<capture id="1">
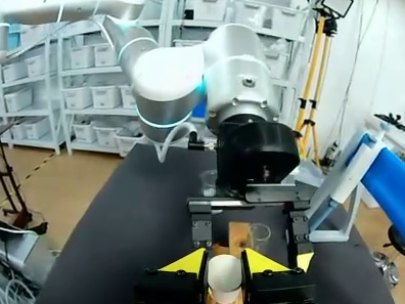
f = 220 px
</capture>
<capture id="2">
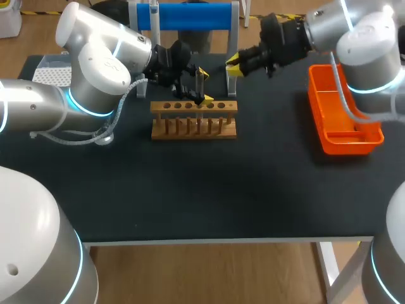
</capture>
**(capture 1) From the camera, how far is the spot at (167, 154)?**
29.5 inches

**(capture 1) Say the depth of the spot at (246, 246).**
11.9 inches

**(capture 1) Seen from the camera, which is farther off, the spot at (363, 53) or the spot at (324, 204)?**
the spot at (363, 53)

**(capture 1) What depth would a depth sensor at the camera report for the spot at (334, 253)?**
14.7 inches

